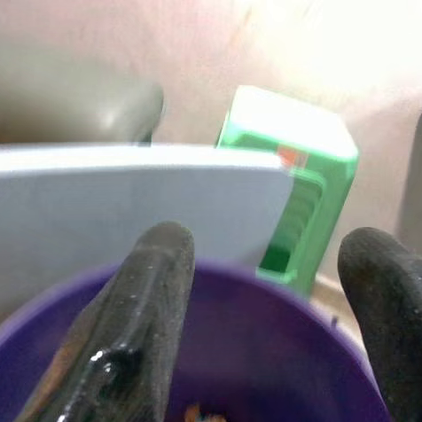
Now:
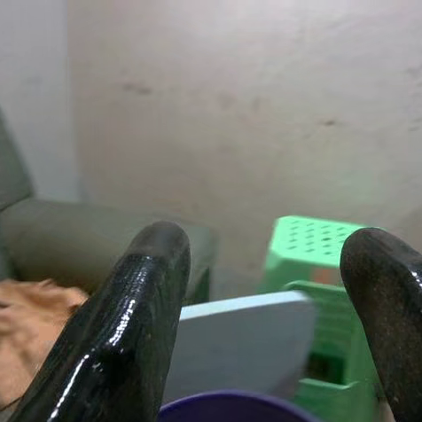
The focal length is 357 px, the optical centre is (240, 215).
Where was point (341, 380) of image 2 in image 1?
[285, 269]
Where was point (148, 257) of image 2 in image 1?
on the gripper
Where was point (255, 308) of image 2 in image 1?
[231, 165]
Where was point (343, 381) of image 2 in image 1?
[287, 270]
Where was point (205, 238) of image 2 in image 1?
[149, 95]
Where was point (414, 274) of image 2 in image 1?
on the gripper
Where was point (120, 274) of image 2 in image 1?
on the gripper
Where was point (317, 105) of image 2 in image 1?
out of view
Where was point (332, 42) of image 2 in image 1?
out of view
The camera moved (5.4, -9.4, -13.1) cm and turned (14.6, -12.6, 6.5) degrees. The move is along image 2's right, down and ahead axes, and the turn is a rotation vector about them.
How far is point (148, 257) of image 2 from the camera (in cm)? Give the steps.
Same point in image 1: it moves with the camera, so can't triangulate
Depth ≈ 7.4 cm
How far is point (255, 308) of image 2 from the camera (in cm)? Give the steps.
Same point in image 1: (231, 165)
Lens distortion: small
With the camera's turn undone = (231, 165) rotated by (-14.6, 12.6, -6.5) degrees = (310, 253)
Shift in x = 310 - 255 = 55 px
Pixels from centre = 310 - 240 = 70 px
Depth = (focal length · move right - pixels from centre · move ahead) / shift = (357 · 5.4 - 70 · (-13.1)) / 55 = (1927.8 - (-917)) / 55 = 2844.8 / 55 = 51.7 cm
